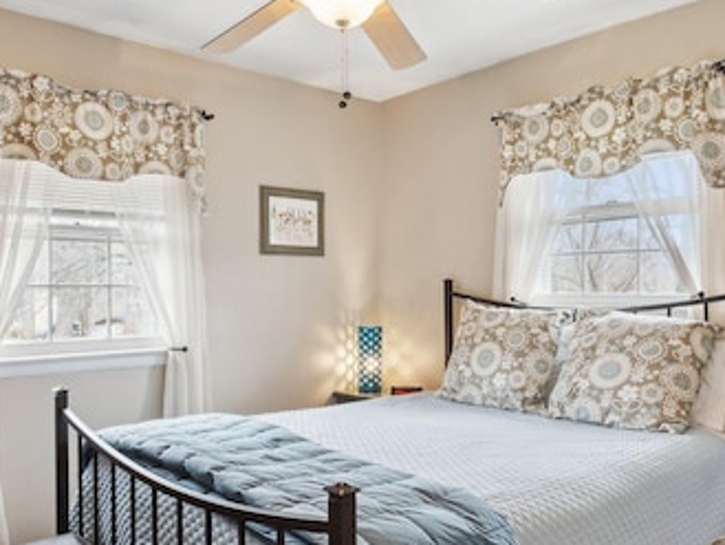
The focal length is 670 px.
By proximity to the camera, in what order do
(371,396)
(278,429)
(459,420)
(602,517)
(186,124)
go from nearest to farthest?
1. (602,517)
2. (278,429)
3. (459,420)
4. (186,124)
5. (371,396)

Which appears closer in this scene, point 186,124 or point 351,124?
point 186,124

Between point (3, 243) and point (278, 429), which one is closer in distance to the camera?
point (278, 429)

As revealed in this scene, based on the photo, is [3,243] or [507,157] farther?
[507,157]

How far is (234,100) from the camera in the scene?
375 centimetres

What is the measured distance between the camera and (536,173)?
350cm

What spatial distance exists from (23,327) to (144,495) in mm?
1532

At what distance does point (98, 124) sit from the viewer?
3157 mm

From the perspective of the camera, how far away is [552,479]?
1.93 metres

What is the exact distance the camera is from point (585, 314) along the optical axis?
10.2 feet

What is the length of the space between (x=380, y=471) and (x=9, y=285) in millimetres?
1984

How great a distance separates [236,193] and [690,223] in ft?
7.47

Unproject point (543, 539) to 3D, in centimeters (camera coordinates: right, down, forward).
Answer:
(46, 68, 169)

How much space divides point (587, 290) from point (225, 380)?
196 centimetres

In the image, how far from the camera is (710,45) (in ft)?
9.78

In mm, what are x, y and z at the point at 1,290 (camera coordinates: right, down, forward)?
(-1579, 80, 2884)

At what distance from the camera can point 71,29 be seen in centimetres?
318

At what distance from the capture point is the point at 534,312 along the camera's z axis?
321 centimetres

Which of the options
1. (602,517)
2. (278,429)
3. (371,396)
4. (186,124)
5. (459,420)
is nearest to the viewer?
(602,517)

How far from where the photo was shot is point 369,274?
4376mm

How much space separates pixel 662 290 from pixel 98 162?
8.81 ft

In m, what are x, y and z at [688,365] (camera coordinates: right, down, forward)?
(1.24, 0.36, 2.58)

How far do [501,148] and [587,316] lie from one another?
107 centimetres
